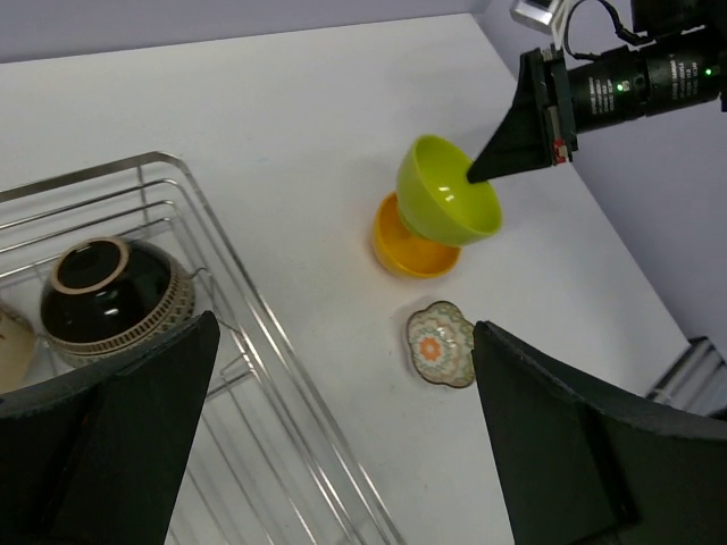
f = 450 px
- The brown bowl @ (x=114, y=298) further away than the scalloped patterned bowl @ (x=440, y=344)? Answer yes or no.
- No.
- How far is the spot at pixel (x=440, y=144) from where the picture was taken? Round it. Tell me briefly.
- 42 cm.
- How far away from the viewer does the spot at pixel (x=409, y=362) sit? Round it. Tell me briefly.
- 51 cm, roughly.
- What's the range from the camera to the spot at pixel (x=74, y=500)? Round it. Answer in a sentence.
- The spot at pixel (x=74, y=500) sits about 8 cm away.
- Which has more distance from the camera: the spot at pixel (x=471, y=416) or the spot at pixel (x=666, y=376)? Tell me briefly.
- The spot at pixel (x=666, y=376), I'd say.
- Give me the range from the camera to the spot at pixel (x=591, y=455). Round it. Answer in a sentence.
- The camera is 7 cm from the spot at pixel (x=591, y=455).
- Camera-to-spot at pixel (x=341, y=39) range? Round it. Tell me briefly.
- Estimated at 65 cm.
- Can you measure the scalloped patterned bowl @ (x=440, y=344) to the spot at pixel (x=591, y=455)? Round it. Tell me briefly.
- Approximately 46 cm.
